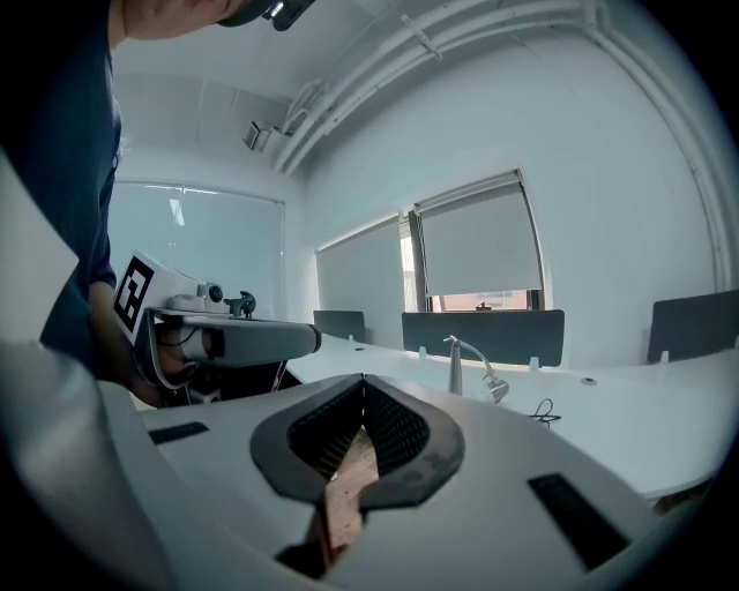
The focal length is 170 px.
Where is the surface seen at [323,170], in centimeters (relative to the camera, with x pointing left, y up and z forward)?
(53.4, 147.2, 182.4)

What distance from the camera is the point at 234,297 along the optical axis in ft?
5.18

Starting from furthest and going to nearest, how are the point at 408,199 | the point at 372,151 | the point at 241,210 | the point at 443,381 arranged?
1. the point at 241,210
2. the point at 372,151
3. the point at 408,199
4. the point at 443,381

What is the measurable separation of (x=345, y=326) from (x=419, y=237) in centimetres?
91.9

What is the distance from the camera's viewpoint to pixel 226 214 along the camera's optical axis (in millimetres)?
1519

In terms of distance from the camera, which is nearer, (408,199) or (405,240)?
(408,199)

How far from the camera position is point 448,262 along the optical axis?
1077 millimetres

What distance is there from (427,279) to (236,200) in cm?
218.5

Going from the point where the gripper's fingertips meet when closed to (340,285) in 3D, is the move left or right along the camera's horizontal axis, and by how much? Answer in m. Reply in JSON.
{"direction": "left", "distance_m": 0.285}

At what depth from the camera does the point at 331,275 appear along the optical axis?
189.3cm

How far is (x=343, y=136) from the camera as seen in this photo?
1.59m

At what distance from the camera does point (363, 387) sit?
0.10 metres

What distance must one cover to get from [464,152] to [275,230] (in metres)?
2.00

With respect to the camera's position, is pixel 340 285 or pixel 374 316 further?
pixel 340 285

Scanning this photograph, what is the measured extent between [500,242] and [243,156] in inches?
110.63

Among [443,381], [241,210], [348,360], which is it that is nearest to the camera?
[443,381]

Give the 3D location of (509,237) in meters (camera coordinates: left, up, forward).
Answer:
(-0.809, 0.313, 0.812)

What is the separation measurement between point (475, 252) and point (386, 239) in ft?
2.22

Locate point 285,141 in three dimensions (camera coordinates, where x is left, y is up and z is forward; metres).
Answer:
(1.015, 1.861, 1.633)

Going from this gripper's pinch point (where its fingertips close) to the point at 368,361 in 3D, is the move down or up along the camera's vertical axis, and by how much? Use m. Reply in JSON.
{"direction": "down", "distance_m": 0.337}

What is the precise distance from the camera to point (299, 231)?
6.770 feet

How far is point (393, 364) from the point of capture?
87.6 cm

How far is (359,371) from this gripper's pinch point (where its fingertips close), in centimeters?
79.0

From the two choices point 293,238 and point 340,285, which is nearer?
point 340,285

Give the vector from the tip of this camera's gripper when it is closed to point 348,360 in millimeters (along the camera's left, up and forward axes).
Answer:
(110, -348, 867)

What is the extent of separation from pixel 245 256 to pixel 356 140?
170.5 cm

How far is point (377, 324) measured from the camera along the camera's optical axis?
4.708 feet
